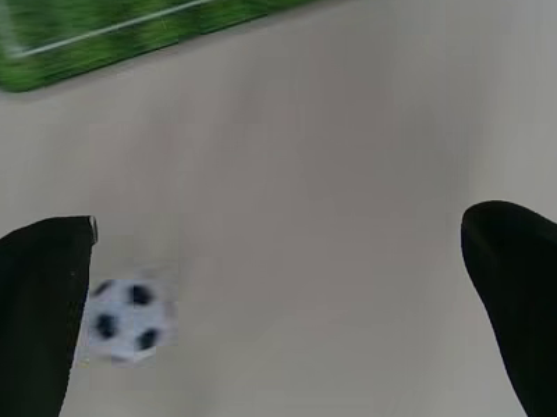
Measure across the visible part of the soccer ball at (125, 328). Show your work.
Physical size ~ 2.2 cm
Opposite edges: (117, 361), (138, 279)
Apparent size = sqrt((138 - 117)**2 + (361 - 279)**2) = 85 px
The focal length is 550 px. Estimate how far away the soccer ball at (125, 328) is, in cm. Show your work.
Depth = focal length * physical size / apparent size = 550 * 2.2 / 85 = 14.2 cm
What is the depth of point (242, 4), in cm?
20.5
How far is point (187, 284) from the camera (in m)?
0.161
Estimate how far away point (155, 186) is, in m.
0.175
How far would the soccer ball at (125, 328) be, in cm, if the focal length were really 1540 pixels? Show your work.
Depth = focal length * physical size / apparent size = 1540 * 2.2 / 85 = 39.9 cm
